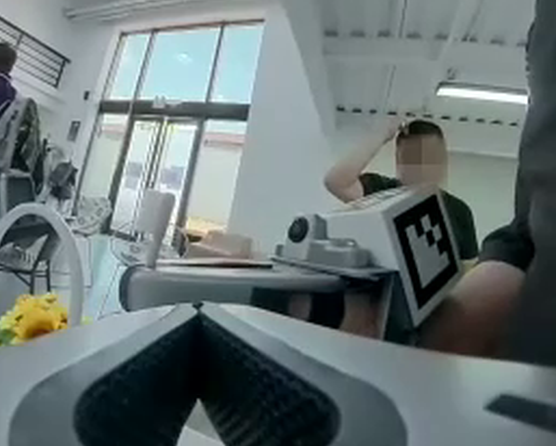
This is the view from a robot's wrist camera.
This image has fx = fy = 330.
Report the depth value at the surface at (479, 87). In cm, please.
265.8 centimeters
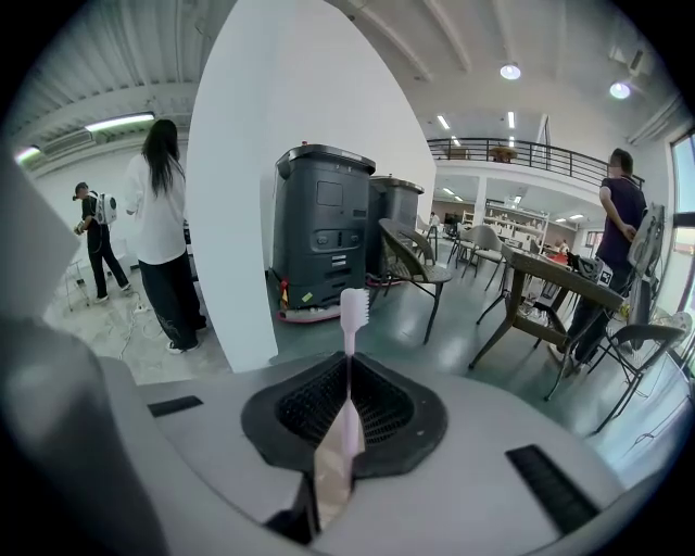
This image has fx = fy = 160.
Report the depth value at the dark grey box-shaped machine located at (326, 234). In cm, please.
90.1 centimeters
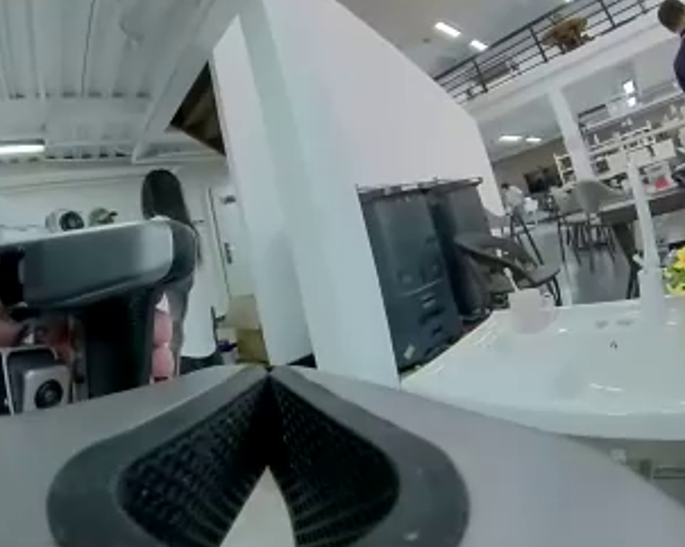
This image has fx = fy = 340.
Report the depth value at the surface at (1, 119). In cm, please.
183.6 centimeters
